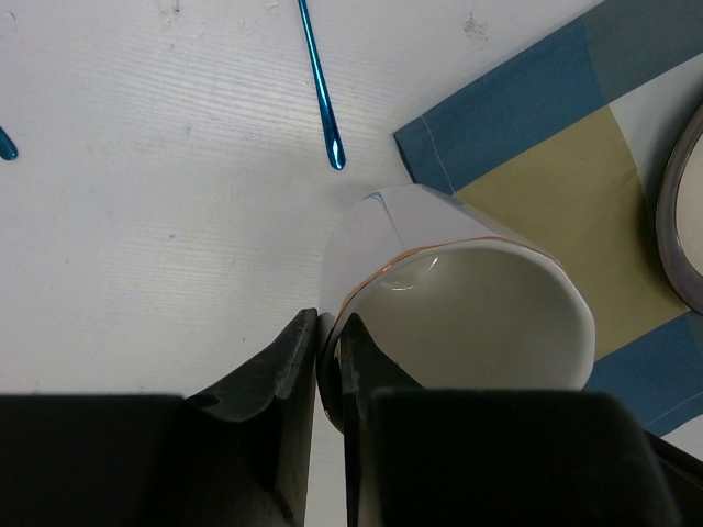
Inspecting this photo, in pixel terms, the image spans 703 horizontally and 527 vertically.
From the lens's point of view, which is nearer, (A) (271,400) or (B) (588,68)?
(A) (271,400)

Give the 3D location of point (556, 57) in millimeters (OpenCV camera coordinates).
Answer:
(144, -146, 292)

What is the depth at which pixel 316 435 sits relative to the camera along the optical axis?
36.1cm

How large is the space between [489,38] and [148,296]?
0.982 feet

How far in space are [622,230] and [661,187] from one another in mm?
41

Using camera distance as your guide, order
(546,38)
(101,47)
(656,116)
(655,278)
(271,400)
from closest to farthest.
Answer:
1. (271,400)
2. (101,47)
3. (546,38)
4. (656,116)
5. (655,278)

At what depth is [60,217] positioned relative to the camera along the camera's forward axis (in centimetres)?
29.0

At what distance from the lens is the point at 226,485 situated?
0.053 metres

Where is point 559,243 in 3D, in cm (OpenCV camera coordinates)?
(16.5, -2.1, 33.1)

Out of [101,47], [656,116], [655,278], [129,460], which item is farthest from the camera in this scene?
[655,278]

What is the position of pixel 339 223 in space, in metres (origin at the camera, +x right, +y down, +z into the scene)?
(-0.005, -0.033, 0.306)

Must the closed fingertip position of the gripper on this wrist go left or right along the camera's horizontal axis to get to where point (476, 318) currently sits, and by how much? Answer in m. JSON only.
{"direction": "right", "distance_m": 0.063}

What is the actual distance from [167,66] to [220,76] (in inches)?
1.30

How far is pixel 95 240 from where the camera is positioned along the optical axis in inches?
11.69

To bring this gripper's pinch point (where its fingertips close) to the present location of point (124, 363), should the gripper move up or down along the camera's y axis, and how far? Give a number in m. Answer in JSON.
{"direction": "down", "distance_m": 0.054}

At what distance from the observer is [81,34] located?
262 mm

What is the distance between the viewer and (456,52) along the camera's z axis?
0.942ft

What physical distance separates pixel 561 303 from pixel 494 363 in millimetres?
50

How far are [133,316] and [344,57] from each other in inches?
9.31

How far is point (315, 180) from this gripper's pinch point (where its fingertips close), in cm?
17.3

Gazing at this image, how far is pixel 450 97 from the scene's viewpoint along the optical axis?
292 millimetres

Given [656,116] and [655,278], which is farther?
[655,278]

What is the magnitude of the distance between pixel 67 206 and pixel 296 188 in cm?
15.5

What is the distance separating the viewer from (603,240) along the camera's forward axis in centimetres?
33.4

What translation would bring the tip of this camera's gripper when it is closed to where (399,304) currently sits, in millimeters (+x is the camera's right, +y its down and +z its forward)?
(33, 1, 75)

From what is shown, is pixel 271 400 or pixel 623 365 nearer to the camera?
pixel 271 400

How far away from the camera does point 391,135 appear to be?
298 millimetres
